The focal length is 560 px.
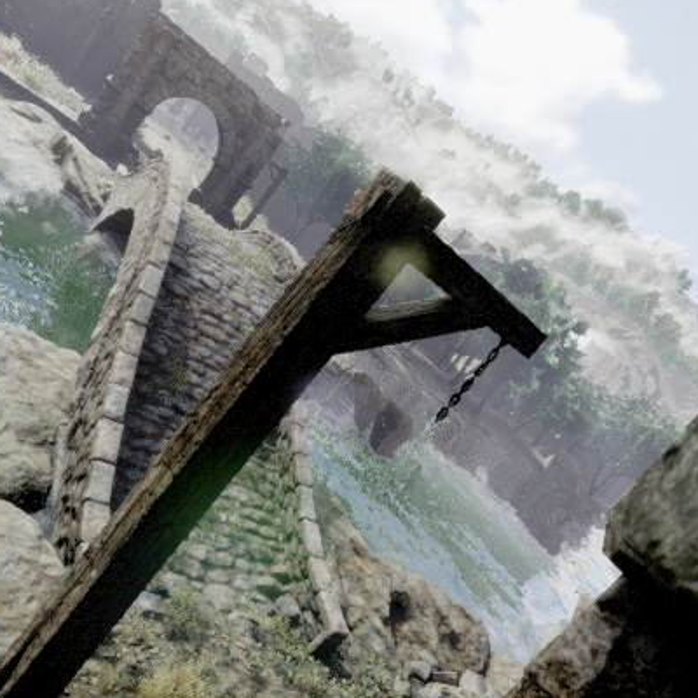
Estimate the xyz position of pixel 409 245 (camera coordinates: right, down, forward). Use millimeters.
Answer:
(293, -504, 2659)

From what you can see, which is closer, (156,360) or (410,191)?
(410,191)

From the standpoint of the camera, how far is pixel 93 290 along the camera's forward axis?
17.3 metres

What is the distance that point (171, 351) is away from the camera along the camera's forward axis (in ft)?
35.8

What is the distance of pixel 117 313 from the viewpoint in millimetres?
10824

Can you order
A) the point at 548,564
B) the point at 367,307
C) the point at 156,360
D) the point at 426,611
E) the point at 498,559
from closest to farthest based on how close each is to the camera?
the point at 367,307 → the point at 156,360 → the point at 426,611 → the point at 498,559 → the point at 548,564

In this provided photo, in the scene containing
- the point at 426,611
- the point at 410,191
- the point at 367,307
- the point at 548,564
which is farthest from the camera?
the point at 548,564

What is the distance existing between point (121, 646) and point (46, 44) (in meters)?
36.1

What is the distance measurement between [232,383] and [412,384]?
34882mm

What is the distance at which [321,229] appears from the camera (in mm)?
49231

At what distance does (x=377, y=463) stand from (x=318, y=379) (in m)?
4.43

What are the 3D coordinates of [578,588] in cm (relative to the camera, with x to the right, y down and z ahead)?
(1372, 1423, 3340)

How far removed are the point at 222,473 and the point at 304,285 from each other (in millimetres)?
1070

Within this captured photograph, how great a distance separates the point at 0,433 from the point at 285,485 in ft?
15.8

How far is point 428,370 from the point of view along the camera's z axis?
4381 centimetres

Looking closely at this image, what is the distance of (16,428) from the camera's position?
325 inches

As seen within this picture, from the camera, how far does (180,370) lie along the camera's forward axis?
1069 cm

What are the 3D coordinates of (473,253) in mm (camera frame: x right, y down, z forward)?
(13028, -9987, 57253)

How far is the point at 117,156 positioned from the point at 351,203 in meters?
26.9

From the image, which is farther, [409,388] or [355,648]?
[409,388]

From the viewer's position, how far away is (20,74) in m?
24.0

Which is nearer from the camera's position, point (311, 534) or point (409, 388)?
point (311, 534)

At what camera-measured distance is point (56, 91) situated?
86.0 ft
